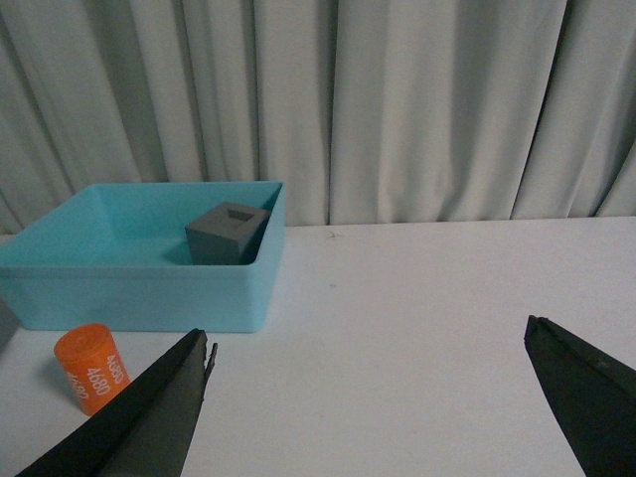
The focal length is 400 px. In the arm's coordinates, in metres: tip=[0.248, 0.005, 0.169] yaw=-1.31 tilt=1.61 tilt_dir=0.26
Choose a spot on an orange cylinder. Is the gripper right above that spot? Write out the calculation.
Orange cylinder: pixel (86, 353)
Spot straight below the gripper: below the image
Error right in the image ~ -0.218 m
Error up in the image ~ 0.181 m
Image right, in the arm's axes = (cos(yaw), sin(yaw)) = (cos(-1.31), sin(-1.31)) = (0.258, -0.966)
Image up, in the arm's axes = (-sin(yaw), cos(yaw)) = (0.966, 0.258)
Move = error right * image right + error up * image up = -0.218 * (0.258, -0.966) + 0.181 * (0.966, 0.258) = (0.119, 0.257) m
New position = tip + move = (0.248, 0.005) + (0.119, 0.257) = (0.367, 0.262) m
Length of the move = sqrt(0.119**2 + 0.257**2) = 0.283 m
Lined up (within 0.02 m)? 0.283 >= 0.02, so no
